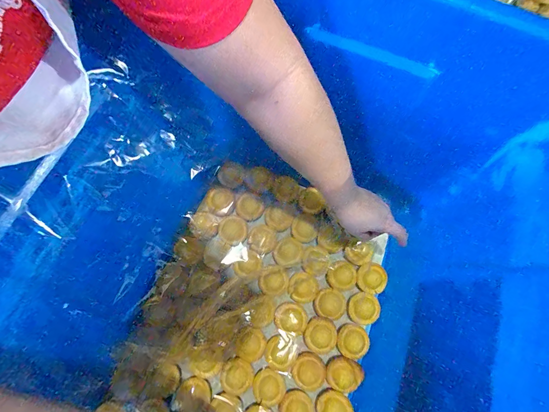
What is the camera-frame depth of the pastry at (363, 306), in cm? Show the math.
Edges: (363, 292), (363, 325)
Actual size parallel to the image plane ≈ 6.9 cm
Apparent size = 325 - 292 = 33 px
Focal length ≈ 280 px
Distance from the camera = focal length * actual size / apparent size = 280 * 6.9 / 33 = 58.5 cm
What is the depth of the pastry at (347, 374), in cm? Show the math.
Edges: (326, 374), (364, 374)
Actual size parallel to the image plane ≈ 7.2 cm
Apparent size = 364 - 326 = 38 px
Distance from the camera = focal length * actual size / apparent size = 280 * 7.2 / 38 = 53.1 cm
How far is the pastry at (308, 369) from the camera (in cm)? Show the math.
Edges: (308, 352), (308, 391)
Actual size parallel to the image plane ≈ 7.5 cm
Apparent size = 391 - 352 = 39 px
Distance from the camera = focal length * actual size / apparent size = 280 * 7.5 / 39 = 53.8 cm
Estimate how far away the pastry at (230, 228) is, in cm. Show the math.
Edges: (217, 230), (248, 230)
Actual size parallel to the image plane ≈ 6.8 cm
Apparent size = 248 - 217 = 31 px
Distance from the camera = focal length * actual size / apparent size = 280 * 6.8 / 31 = 61.4 cm
